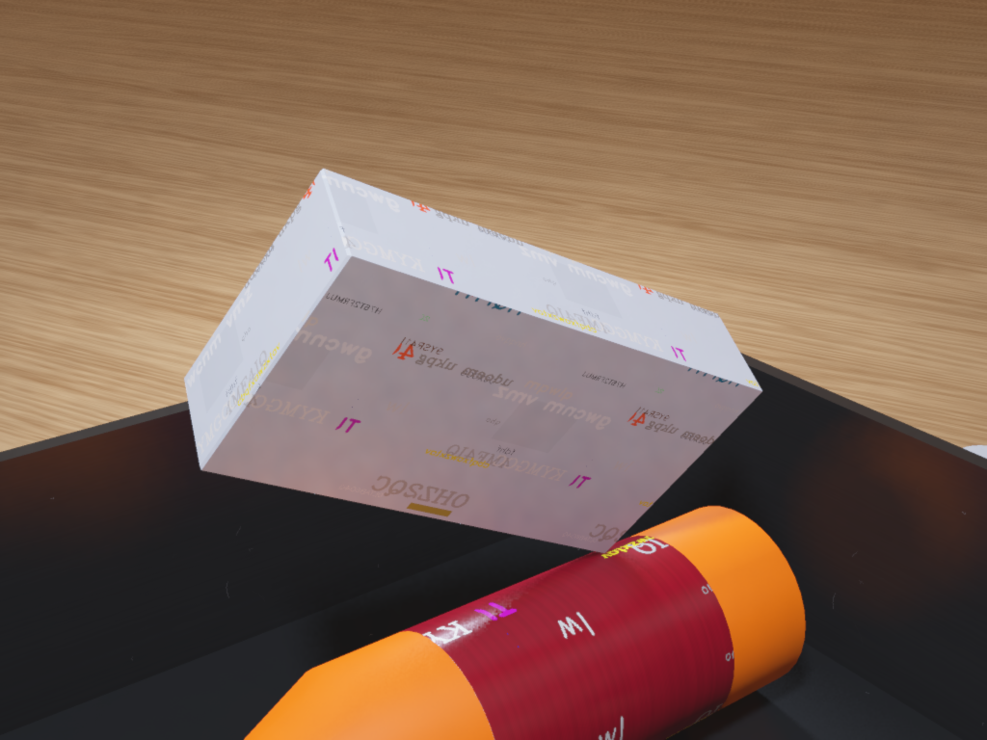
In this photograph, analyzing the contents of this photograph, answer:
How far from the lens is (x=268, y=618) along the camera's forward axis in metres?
0.60

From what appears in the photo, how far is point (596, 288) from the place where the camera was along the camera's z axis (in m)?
0.46

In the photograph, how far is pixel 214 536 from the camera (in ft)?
1.85

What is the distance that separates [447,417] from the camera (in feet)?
1.44

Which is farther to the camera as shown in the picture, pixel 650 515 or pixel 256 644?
pixel 650 515

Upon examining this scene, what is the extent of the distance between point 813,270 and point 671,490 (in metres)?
0.46

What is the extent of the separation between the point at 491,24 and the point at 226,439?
1.75m

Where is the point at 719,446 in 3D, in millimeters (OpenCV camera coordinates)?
(102, 35, 608)

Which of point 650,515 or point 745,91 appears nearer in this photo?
point 650,515

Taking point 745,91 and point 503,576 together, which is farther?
point 745,91

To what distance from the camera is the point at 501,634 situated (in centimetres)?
46.9

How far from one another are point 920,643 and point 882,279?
538 mm

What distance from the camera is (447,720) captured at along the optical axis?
17.33 inches

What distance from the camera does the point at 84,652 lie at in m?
0.54

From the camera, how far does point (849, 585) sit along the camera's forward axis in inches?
22.19

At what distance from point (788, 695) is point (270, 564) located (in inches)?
8.95

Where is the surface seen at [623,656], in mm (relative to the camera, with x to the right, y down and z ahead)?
(46, 102, 479)
